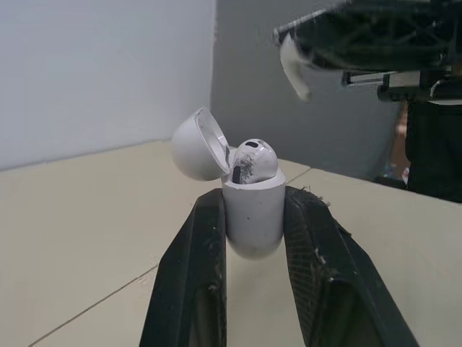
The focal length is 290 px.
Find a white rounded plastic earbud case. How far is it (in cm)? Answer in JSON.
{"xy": [203, 155], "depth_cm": 8.0}
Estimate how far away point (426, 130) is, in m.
0.82
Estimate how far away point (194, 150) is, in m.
0.08
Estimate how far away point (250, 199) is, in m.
0.08
